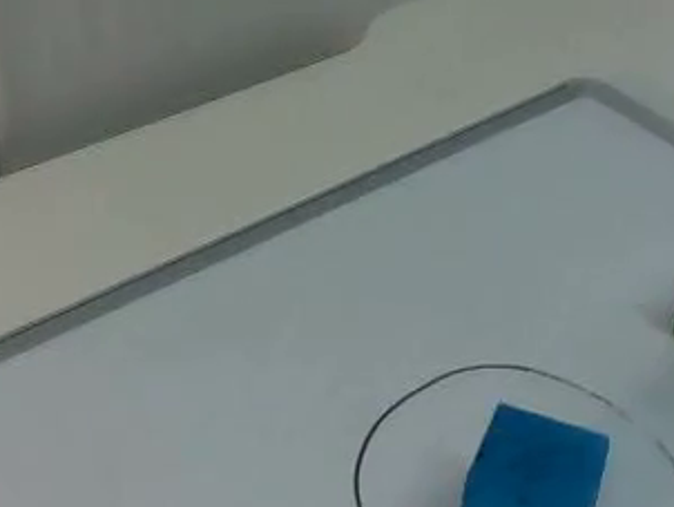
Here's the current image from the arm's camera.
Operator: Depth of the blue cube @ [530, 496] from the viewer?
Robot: 53.7 cm.
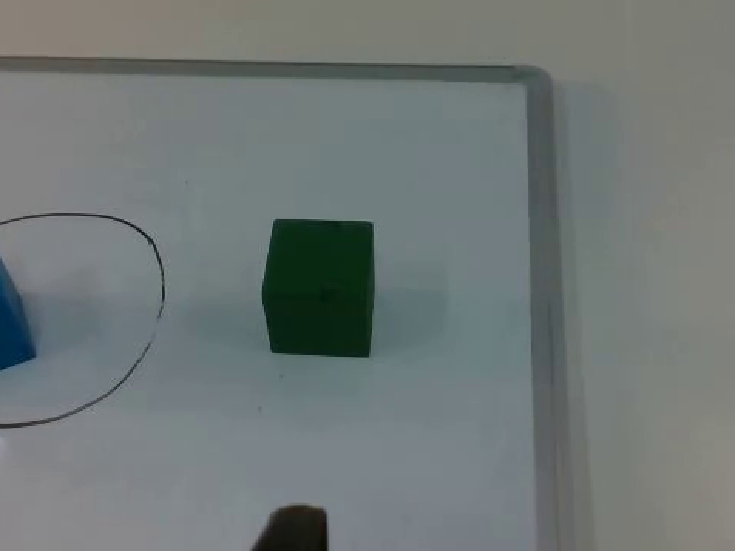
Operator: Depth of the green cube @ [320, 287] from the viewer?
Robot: 42.5 cm.
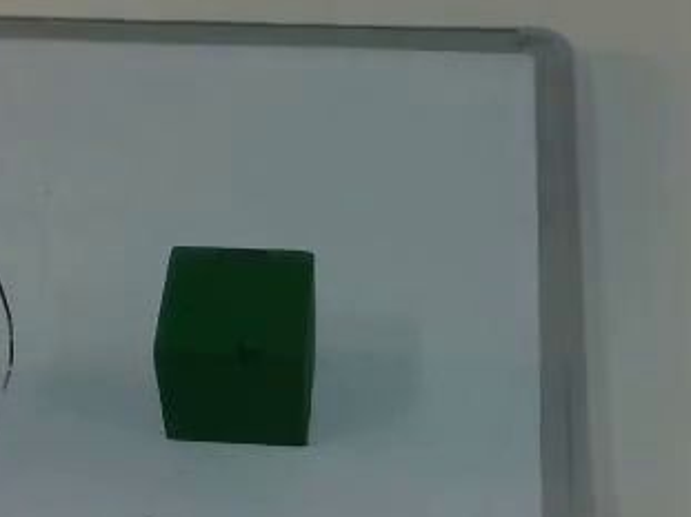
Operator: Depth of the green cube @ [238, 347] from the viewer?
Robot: 42.3 cm.
